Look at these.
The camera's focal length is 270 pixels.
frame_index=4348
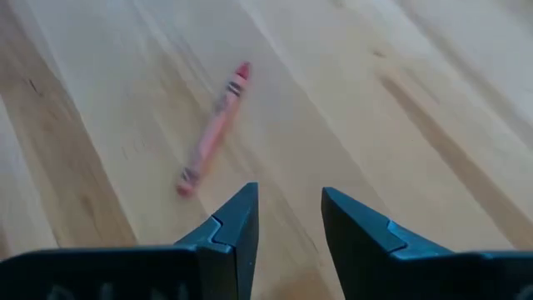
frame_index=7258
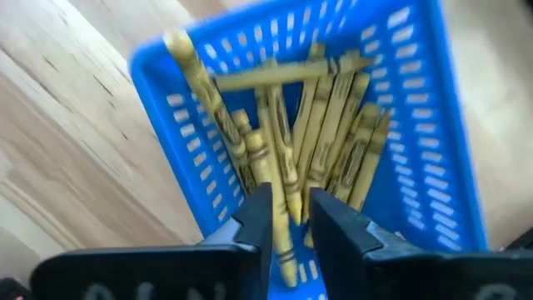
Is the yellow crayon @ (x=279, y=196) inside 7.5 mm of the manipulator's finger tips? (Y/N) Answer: N.
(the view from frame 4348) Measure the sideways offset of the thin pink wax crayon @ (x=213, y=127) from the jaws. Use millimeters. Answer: Left: 48 mm.
